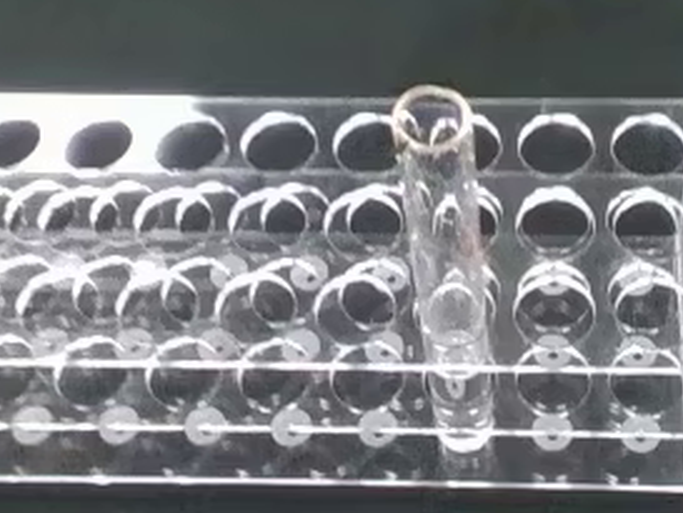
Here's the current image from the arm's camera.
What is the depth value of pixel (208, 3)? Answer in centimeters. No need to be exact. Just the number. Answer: 52
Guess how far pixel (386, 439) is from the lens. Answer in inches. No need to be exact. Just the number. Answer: 17
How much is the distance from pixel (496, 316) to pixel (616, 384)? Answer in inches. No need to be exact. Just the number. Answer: 2
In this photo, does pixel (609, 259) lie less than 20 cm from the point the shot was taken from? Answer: No
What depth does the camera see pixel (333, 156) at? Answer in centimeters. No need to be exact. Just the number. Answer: 42
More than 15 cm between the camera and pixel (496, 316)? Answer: Yes
